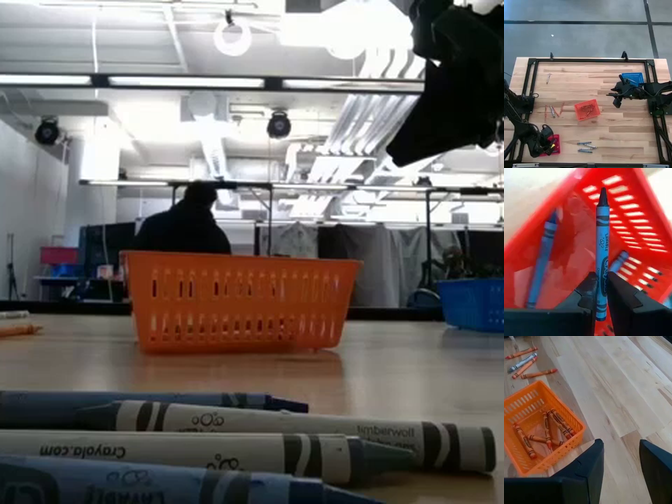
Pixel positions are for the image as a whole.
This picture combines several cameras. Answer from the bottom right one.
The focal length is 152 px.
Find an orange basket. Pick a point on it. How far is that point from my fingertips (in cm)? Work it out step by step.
Where the fingertips would meet: pixel (624, 445), depth ≈ 10.9 cm
Orange basket: pixel (534, 427), depth ≈ 30.3 cm
Forward = object depth - fingertip depth = 30.3 - 10.9 = 19.4 cm
Right of the fingertips ≈ -16.1 cm
Down from the fingertips ≈ -0.4 cm
Distance = √(forward² + right² + down²) = √(19.4² + (-16.1)² + (-0.4)²) = 25.2 cm
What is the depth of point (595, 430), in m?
0.299
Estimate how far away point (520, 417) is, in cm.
30.6
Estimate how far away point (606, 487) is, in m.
0.245
